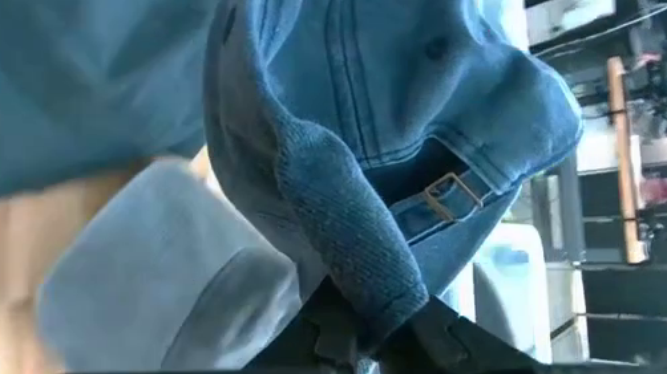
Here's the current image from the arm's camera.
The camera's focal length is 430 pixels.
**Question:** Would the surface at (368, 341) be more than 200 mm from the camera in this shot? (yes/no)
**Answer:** No.

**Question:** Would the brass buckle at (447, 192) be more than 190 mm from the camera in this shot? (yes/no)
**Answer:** No.

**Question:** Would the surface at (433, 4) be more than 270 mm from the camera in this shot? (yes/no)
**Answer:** No.

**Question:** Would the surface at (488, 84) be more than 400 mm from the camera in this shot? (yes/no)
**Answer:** No.

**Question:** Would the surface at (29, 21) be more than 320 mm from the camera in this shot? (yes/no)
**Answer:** No.

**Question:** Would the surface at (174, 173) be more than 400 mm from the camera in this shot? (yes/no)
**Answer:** No.

